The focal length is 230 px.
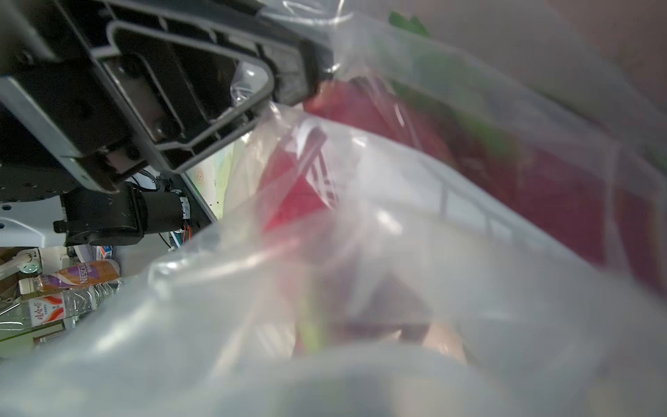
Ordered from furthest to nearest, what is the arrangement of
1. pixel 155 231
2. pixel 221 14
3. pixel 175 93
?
pixel 155 231, pixel 175 93, pixel 221 14

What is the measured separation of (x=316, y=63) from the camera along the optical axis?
0.078 metres

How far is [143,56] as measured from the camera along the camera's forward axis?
80 mm

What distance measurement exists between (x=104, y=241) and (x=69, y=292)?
47.1 cm

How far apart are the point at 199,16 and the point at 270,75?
0.90 inches

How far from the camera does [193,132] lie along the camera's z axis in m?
0.098

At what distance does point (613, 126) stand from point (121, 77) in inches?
8.84

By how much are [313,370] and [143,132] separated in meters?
0.155

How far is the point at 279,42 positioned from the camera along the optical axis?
0.234ft

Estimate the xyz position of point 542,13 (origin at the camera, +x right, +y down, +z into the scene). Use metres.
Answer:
(0.125, -0.115, 0.142)

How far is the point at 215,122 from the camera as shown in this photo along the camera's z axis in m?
0.095

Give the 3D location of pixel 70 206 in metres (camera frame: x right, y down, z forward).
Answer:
(-0.305, -0.011, 0.267)

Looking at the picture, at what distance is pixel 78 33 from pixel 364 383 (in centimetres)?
13.5

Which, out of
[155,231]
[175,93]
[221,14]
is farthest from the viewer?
[155,231]

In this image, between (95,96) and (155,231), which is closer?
(95,96)

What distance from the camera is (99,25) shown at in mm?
76

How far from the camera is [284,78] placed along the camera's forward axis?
0.254 ft

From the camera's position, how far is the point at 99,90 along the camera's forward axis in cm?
8.7

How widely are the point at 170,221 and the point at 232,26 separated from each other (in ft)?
1.256

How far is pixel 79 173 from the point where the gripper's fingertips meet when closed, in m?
0.131

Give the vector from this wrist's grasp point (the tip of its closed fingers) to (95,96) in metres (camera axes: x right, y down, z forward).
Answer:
(-0.092, -0.093, -0.007)

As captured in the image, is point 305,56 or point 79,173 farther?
point 79,173

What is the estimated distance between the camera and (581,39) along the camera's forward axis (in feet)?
0.439

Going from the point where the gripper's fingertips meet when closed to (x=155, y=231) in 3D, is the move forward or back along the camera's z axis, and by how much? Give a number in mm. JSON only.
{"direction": "forward", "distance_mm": 264}

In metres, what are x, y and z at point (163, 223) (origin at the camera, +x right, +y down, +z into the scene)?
(-0.268, 0.010, 0.360)

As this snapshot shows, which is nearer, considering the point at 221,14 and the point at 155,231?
the point at 221,14
